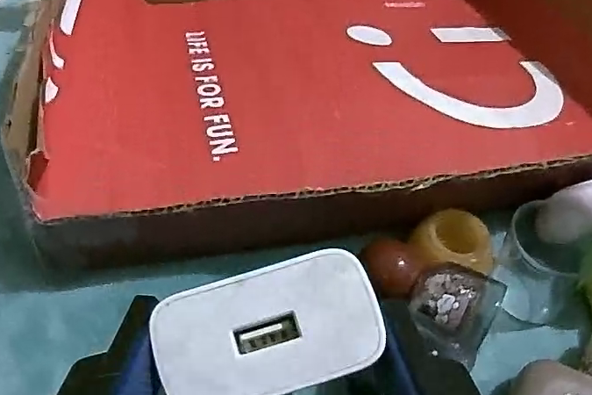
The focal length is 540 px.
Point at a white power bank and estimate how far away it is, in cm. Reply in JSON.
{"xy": [297, 324], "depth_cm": 10.1}
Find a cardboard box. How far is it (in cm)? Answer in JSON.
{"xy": [303, 34], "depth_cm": 35.6}
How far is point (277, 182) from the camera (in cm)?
24.3
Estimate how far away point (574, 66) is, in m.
0.335
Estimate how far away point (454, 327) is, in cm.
16.8
